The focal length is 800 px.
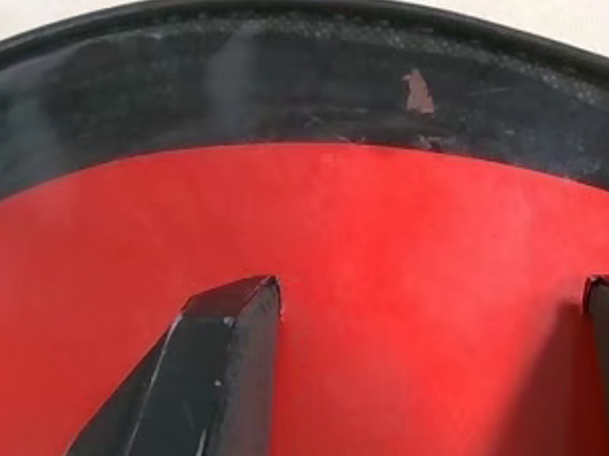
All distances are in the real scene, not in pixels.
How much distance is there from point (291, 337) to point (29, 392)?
35 millimetres

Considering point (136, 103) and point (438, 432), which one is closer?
point (438, 432)

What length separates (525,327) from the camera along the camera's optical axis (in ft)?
0.35

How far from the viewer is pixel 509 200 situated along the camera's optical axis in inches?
4.62

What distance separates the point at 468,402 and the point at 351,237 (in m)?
0.03

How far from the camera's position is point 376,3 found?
136 mm

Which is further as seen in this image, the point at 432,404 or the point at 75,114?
the point at 75,114

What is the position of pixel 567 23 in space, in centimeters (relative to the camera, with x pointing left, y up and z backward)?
(-4.8, 3.7, -14.3)

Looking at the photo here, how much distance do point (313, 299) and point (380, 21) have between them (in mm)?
52

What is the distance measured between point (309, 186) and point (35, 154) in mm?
43

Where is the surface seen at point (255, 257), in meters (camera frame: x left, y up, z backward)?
(0.007, -0.004, -0.117)

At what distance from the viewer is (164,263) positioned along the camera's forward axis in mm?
118

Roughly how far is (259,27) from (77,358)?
62 millimetres

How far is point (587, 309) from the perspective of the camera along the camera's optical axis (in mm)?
107

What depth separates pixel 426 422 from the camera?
0.10 meters

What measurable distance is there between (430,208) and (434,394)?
0.03 m

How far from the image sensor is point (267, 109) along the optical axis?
130 millimetres

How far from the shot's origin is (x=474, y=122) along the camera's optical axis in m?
0.12

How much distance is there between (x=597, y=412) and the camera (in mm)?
99

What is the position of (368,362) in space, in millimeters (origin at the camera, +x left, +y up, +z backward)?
(-8, -18, -105)

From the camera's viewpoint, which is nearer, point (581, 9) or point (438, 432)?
point (438, 432)
